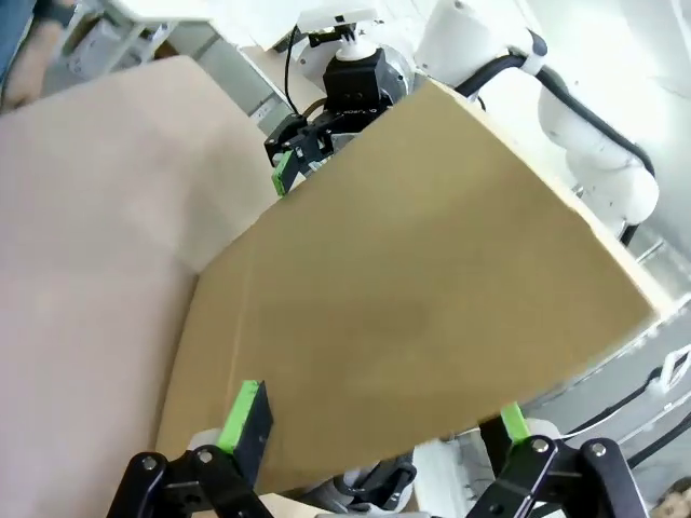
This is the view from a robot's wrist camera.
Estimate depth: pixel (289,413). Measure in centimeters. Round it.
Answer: 14 cm.
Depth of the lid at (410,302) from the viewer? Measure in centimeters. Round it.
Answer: 13 cm.
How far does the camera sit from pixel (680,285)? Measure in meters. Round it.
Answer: 2.13 m.
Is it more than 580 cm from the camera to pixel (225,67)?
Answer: No.
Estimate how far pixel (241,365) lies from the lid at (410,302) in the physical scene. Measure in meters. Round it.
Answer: 0.10 m.
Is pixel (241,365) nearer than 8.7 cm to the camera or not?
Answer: No.
